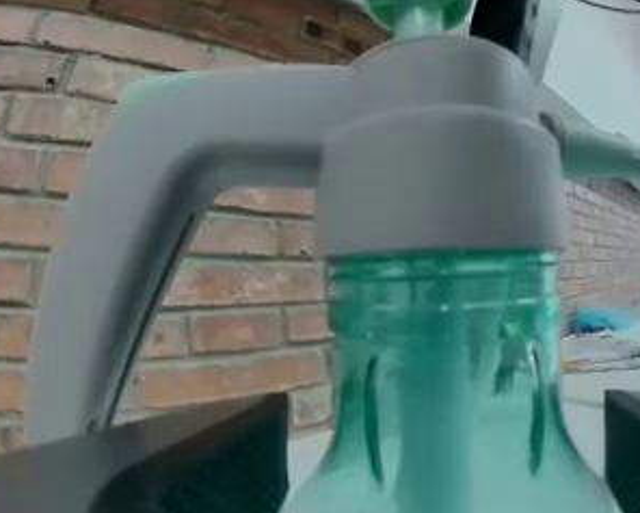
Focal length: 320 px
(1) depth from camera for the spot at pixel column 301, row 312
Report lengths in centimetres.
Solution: 46.6 cm
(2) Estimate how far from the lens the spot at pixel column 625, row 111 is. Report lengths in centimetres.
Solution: 90.4 cm
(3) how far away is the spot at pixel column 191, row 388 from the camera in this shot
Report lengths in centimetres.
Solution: 40.2 cm
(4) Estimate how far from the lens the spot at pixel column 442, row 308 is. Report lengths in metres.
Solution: 0.065 m
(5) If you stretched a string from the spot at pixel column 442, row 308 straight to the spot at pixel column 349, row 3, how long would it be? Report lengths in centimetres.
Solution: 64.8 cm
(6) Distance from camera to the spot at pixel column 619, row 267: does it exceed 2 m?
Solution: no
